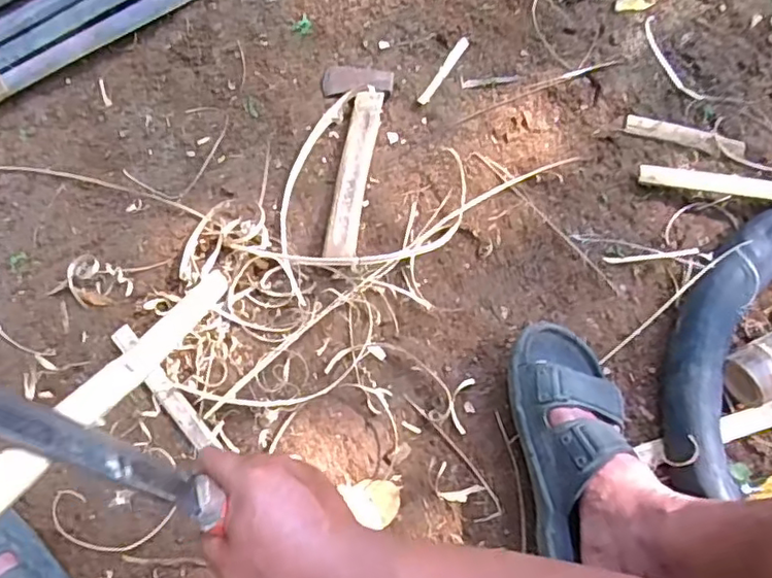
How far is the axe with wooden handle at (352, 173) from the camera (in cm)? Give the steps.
Opposite edges: (352, 66), (352, 257)
Actual span: about 23.7 cm
Apparent span = 257 - 66 = 191 px
Focal length: about 620 px
Depth = focal length * actual span / apparent span = 620 * 23.7 / 191 = 76.9 cm
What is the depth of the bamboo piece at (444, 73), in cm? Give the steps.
Opposite edges: (466, 37), (420, 105)
Actual span: about 10.9 cm
Apparent span = sqrt((466 - 420)^2 + (105 - 37)^2) = 82 px
Depth = focal length * actual span / apparent span = 620 * 10.9 / 82 = 82.4 cm
